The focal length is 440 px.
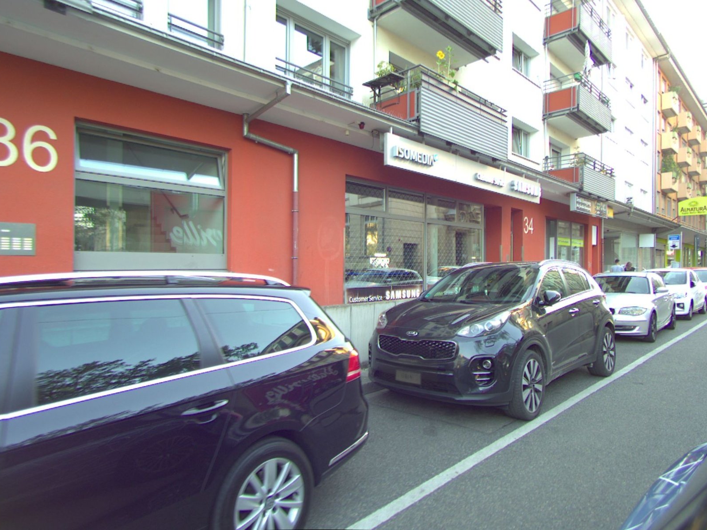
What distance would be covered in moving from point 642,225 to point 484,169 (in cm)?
2247

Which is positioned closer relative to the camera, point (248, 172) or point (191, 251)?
point (191, 251)

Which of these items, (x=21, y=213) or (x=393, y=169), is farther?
(x=393, y=169)

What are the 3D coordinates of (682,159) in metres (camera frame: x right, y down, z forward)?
(26.40, -8.21, 37.42)

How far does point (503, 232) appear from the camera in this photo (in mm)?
14849

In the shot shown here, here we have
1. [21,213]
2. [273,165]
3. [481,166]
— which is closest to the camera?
[21,213]

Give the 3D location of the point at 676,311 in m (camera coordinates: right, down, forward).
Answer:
(8.04, 1.12, 11.62)

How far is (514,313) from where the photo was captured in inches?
181

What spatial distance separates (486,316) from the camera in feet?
15.0

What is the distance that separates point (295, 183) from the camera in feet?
27.0

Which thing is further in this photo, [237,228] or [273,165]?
[273,165]

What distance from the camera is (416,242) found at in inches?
1570

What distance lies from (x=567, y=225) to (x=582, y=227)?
1895 mm

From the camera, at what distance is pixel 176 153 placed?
7.15 metres

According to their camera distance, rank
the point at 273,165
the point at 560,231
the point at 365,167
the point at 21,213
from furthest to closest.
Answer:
the point at 560,231 → the point at 365,167 → the point at 273,165 → the point at 21,213

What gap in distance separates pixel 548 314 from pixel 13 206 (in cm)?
647

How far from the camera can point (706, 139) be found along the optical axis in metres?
45.4

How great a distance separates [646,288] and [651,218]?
64.5ft

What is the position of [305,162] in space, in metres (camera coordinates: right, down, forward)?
(-0.96, -1.94, 8.58)

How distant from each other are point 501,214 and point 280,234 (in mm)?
9212

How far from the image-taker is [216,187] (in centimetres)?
735

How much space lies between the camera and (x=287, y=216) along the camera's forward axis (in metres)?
8.28

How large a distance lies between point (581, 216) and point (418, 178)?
12168 mm
